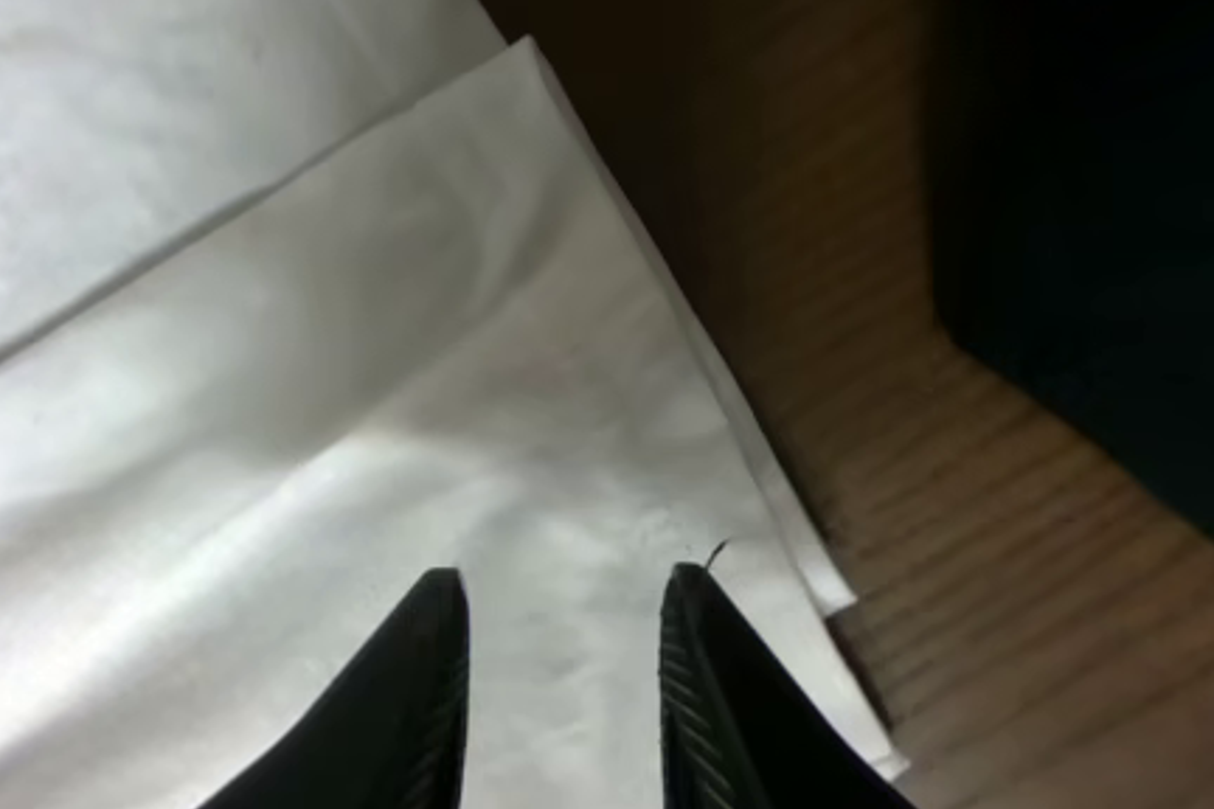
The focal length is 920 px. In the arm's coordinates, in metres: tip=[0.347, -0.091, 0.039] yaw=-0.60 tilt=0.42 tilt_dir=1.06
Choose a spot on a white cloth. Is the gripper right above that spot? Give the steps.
White cloth: at (46, 613)
Spot straight below the gripper: (576, 522)
Error right in the image ≈ -0.084 m
Error up in the image ≈ -0.017 m
Image right, in the arm's axes = (cos(yaw), sin(yaw)) = (cos(-0.60), sin(-0.60)) = (0.825, -0.565)
Image up, in the arm's axes = (-sin(yaw), cos(yaw)) = (0.565, 0.825)
Move = error right × image right + error up × image up = -0.084 × (0.825, -0.565) + (-0.017) × (0.565, 0.825) = (-0.079, 0.033) m
Target = tip + move = (0.347, -0.091) + (-0.079, 0.033) = (0.268, -0.058) m
Length of the move = √((-0.079)² + 0.033²) = 0.086 m
Lined up (within 0.02 m)? 0.086 ≥ 0.02, so no
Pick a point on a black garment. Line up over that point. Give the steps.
Black garment: at (1201, 181)
Spot straight below the gripper: (576, 522)
Error right in the image ≈ 0.075 m
Error up in the image ≈ 0.049 m
Image right, in the arm's axes = (cos(yaw), sin(yaw)) = (cos(-0.60), sin(-0.60)) = (0.825, -0.565)
Image up, in the arm's axes = (-sin(yaw), cos(yaw)) = (0.565, 0.825)
Move = error right × image right + error up × image up = 0.075 × (0.825, -0.565) + 0.049 × (0.565, 0.825) = (0.090, -0.002) m
Target = tip + move = (0.347, -0.091) + (0.090, -0.002) = (0.437, -0.093) m
Length of the move = √(0.090² + (-0.002)²) = 0.090 m
Lined up before the move (within 0.02 m)? 0.090 ≥ 0.02, so no
